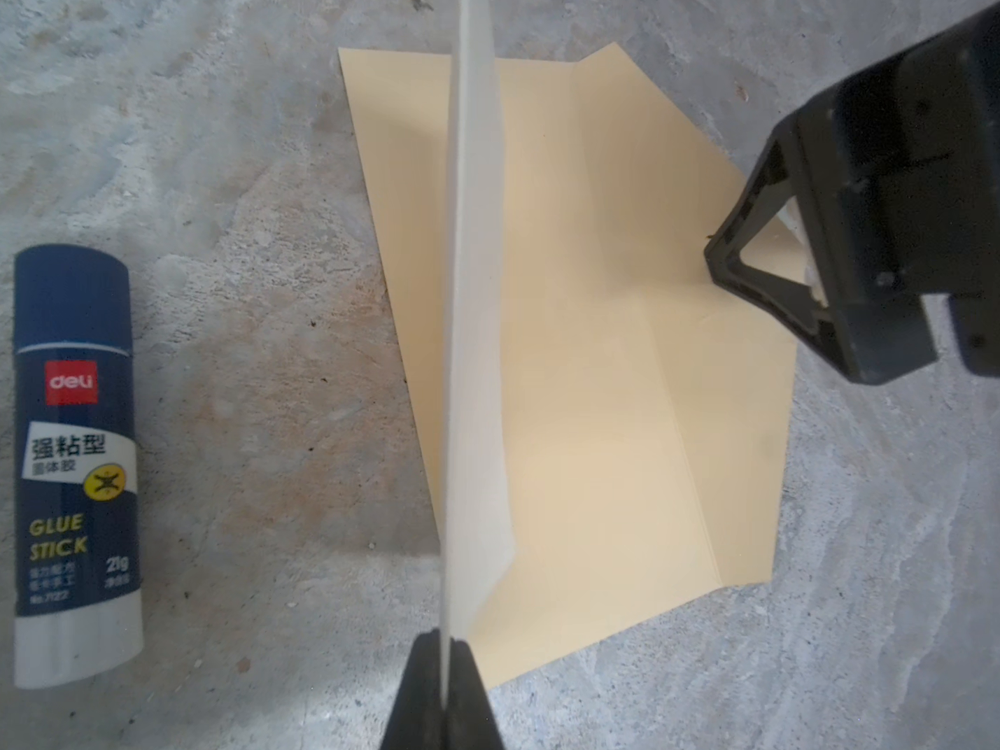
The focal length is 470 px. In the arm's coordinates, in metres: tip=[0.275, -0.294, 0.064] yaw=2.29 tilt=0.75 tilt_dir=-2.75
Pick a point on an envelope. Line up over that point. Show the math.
Envelope: pixel (644, 385)
Going straight down, the gripper lands at: (374, 605)
Gap right in the image ≈ 0.110 m
Gap up in the image ≈ 0.074 m
Image right, in the arm's axes = (cos(yaw), sin(yaw)) = (cos(2.29), sin(2.29)) = (-0.659, 0.752)
Image up, in the arm's axes = (-sin(yaw), cos(yaw)) = (-0.752, -0.659)
Move = gap right × image right + gap up × image up = 0.110 × (-0.659, 0.752) + 0.074 × (-0.752, -0.659) = (-0.128, 0.034) m
New position = tip + move = (0.275, -0.294) + (-0.128, 0.034) = (0.147, -0.260) m
Distance to move = √((-0.128)² + 0.034²) = 0.132 m
Lined up before moving (within 0.02 m)? 0.132 ≥ 0.02, so no
